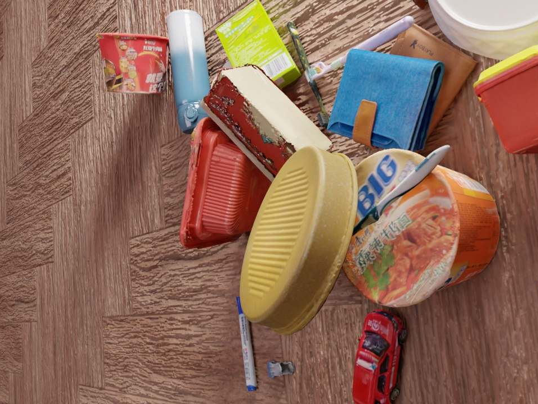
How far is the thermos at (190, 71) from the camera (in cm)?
90.8
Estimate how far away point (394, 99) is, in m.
0.560
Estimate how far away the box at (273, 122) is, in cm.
68.1
